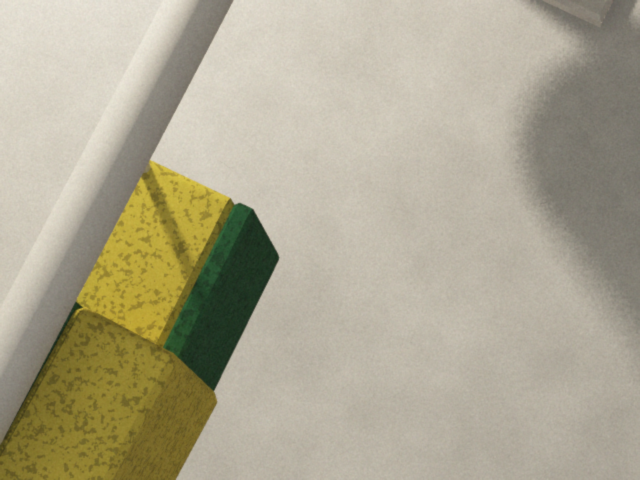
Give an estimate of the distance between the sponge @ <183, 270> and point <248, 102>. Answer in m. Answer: 0.296m
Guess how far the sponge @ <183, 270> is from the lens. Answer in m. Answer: 0.591m
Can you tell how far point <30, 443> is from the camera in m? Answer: 0.561m
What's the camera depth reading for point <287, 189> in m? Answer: 0.873m
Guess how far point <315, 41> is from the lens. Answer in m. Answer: 0.882m
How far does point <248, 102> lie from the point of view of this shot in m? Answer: 0.880m
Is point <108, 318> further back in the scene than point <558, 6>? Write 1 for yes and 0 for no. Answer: 0
